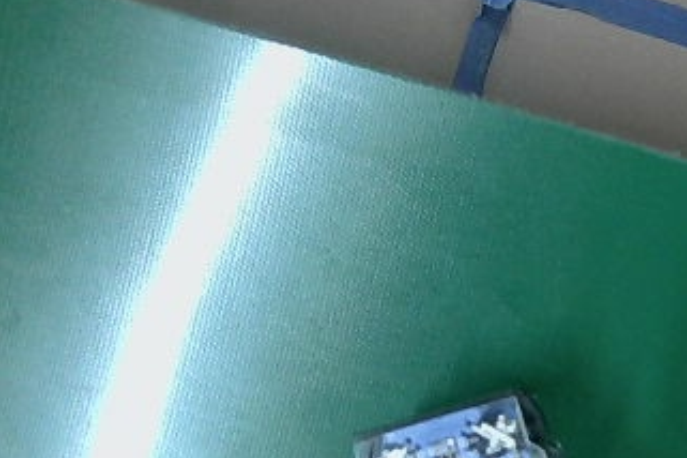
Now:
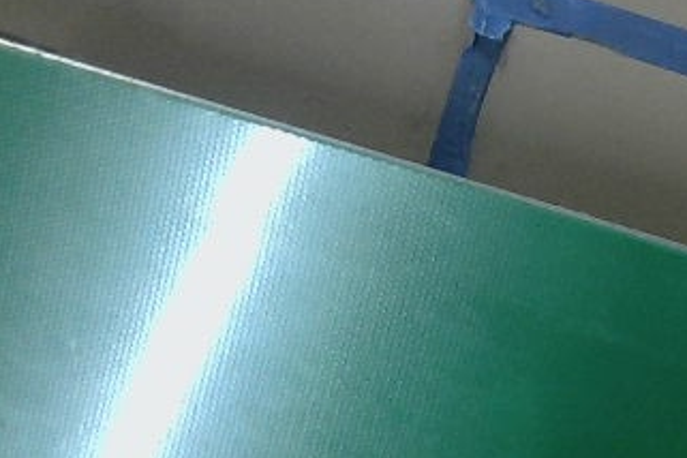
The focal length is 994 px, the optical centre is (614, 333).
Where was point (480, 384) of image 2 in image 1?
[496, 262]
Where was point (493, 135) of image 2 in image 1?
[499, 90]
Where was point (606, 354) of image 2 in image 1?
[596, 236]
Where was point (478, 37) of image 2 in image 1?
[486, 8]
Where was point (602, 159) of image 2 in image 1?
[591, 109]
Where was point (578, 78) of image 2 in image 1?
[570, 41]
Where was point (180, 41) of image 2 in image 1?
[235, 15]
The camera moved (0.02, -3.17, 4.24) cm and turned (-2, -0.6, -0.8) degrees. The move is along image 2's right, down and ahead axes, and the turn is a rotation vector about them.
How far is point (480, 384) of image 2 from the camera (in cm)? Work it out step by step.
In image 1: (496, 262)
Lens distortion: small
With the camera's turn undone = (496, 262) rotated by (2, 0.6, 0.8) degrees = (507, 226)
Disparity in y = 226 − 384 = -158 px
Pixels from centre = 226 − 333 = -107 px
Depth = (focal length × move down − pixels from centre × move ahead) ÷ disparity = (994 × (-3.17) − (-107) × 4.24) ÷ (-158) = (-3150.98 − (-453.68)) ÷ (-158) = -2697.3 ÷ (-158) = 17.1 cm
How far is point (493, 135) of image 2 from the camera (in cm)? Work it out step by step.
In image 1: (499, 90)
Lens distortion: small
With the camera's turn undone = (499, 90) rotated by (2, 0.6, 0.8) degrees = (512, 52)
Disparity in y = 52 − 135 = -83 px
Pixels from centre = 52 − 333 = -281 px
Depth = (focal length × move down − pixels from centre × move ahead) ÷ disparity = (994 × (-3.17) − (-281) × 4.24) ÷ (-83) = (-3150.98 − (-1191.44)) ÷ (-83) = -1959.54 ÷ (-83) = 23.6 cm
